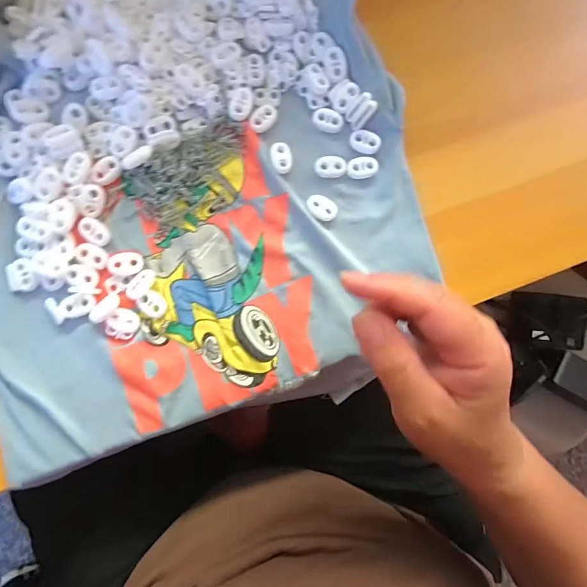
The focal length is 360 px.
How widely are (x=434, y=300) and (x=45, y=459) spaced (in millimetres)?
262

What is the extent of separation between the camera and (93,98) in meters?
0.233

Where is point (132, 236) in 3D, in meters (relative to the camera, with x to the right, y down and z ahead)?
(-0.113, -0.040, 0.244)

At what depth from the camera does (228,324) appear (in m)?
0.251

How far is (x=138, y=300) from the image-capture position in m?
0.237

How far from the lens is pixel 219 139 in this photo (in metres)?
0.251

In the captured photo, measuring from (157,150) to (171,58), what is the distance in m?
0.063

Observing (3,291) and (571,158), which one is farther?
(571,158)

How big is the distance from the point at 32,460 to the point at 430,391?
253 mm

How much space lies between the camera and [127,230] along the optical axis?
24.2 cm

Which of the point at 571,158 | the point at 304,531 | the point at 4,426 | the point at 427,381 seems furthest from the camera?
the point at 571,158

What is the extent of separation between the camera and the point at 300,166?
25.8 cm

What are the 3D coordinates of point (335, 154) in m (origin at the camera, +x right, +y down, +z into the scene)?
(0.029, -0.101, 0.262)

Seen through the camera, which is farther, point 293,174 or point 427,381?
point 293,174

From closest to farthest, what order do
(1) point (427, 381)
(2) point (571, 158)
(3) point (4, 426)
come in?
(1) point (427, 381) → (3) point (4, 426) → (2) point (571, 158)

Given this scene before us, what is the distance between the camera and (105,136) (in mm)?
235

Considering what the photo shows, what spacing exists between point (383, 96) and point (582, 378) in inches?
18.32

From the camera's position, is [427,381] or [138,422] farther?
[138,422]

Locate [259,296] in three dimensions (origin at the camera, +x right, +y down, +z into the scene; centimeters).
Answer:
(-2.5, 0.2, 25.5)

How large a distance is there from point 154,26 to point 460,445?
31.1 centimetres

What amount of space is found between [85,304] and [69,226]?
5.3 centimetres

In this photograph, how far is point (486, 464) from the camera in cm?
19.8

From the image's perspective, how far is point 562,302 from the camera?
50.6cm
